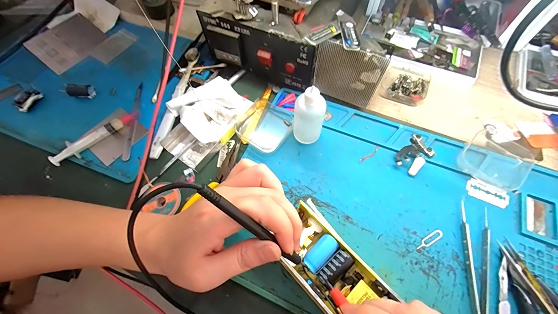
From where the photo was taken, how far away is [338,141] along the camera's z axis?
308 mm

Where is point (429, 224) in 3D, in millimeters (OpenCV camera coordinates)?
(162, 73, 260)

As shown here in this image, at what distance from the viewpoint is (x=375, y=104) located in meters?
0.341

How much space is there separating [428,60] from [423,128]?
122 millimetres

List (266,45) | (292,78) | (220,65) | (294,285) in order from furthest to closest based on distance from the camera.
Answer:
(220,65), (292,78), (266,45), (294,285)

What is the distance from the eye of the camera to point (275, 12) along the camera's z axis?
27.3cm

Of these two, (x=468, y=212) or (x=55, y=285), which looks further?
(x=55, y=285)

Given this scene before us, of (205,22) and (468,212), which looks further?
(205,22)

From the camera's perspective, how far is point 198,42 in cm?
38.0

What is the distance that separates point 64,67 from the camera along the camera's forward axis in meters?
0.384

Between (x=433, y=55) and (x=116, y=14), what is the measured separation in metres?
0.524

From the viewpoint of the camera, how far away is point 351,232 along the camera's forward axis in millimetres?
258

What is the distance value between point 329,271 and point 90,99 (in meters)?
0.393

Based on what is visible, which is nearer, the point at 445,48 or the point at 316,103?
the point at 316,103

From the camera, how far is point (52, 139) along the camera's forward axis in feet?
1.064

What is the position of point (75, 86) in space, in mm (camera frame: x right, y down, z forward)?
(-289, -100, 342)

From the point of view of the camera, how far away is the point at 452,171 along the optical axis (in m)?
0.284

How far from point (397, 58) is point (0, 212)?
50.2 cm

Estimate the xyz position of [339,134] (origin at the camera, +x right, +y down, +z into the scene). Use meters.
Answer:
(0.079, -0.029, 0.312)

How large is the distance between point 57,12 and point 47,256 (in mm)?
434

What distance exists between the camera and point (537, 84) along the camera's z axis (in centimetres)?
33.0

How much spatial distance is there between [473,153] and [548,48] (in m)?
0.219

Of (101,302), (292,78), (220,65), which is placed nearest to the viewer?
(292,78)
